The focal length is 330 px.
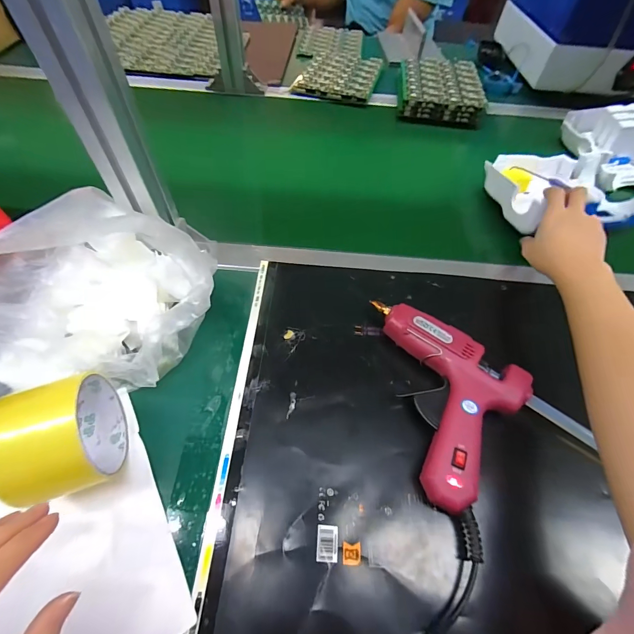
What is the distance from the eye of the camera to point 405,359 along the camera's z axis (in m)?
0.34

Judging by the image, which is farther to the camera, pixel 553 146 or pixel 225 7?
pixel 553 146

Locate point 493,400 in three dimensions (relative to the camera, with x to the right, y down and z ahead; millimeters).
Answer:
(158, 76, 296)

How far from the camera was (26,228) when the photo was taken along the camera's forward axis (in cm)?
26.4

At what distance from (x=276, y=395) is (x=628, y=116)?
0.71m

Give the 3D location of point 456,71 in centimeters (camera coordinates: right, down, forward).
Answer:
(27.6, -48.7, 65.5)

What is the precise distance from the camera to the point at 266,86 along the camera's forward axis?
65.2 centimetres

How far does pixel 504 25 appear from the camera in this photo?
0.79 meters

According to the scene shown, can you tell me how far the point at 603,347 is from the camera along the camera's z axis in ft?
0.86

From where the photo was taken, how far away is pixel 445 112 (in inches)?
23.56

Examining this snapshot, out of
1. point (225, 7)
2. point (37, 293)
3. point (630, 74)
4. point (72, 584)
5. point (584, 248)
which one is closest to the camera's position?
point (72, 584)

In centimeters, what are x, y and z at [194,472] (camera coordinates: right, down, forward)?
(-10.4, 13.3, 27.9)

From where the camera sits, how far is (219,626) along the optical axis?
0.23 metres

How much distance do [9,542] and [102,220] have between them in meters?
0.25

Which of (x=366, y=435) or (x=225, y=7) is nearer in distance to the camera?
(x=366, y=435)

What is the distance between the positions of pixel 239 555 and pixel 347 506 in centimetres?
9.0

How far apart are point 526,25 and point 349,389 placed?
2.979 ft

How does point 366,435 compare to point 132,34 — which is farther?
point 132,34

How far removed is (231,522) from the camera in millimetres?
261

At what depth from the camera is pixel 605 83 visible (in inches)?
24.84

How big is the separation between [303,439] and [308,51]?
847 mm

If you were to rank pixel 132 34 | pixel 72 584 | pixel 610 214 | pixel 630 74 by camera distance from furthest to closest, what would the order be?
1. pixel 132 34
2. pixel 630 74
3. pixel 610 214
4. pixel 72 584

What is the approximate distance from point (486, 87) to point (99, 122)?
77.4 centimetres
